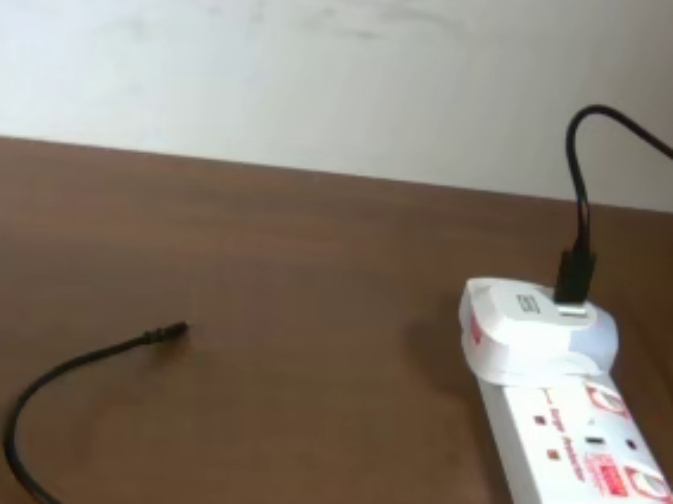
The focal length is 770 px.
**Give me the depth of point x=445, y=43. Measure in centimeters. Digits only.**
58.7

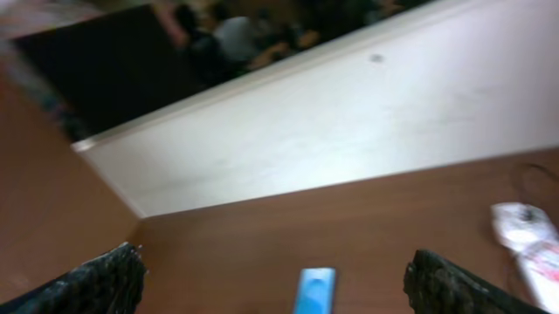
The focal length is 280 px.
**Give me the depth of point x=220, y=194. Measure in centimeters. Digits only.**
100.6

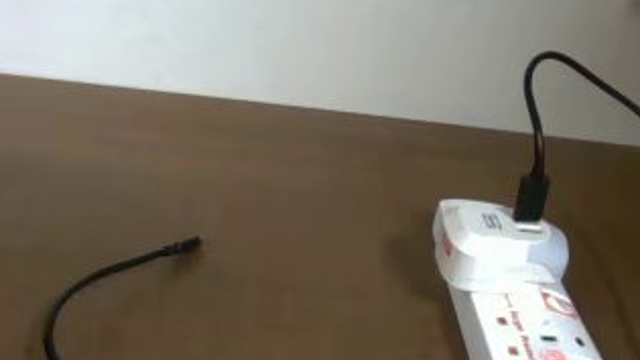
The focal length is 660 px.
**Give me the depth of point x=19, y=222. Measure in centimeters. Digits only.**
40.7

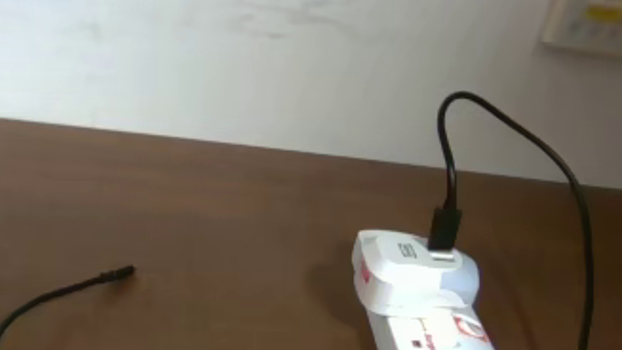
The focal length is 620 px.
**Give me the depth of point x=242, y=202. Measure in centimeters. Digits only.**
51.9

